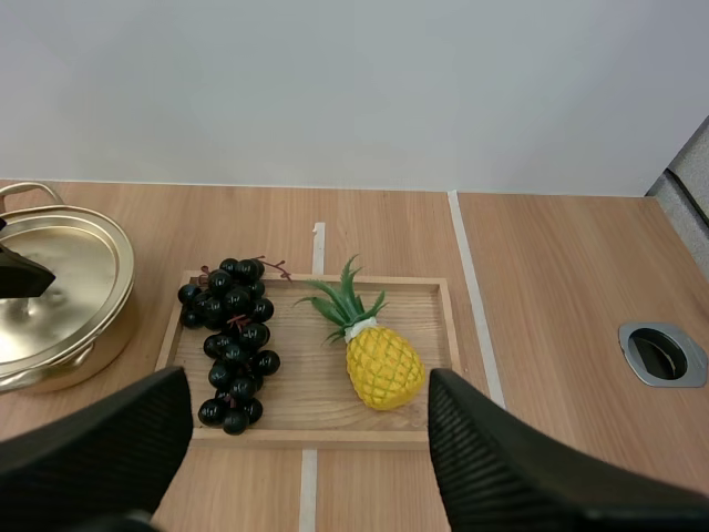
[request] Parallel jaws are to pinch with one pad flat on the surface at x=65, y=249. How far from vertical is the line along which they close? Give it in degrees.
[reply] 10°
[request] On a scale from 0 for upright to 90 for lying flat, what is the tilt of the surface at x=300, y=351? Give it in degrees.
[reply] 90°
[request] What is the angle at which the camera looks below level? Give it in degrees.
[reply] 53°
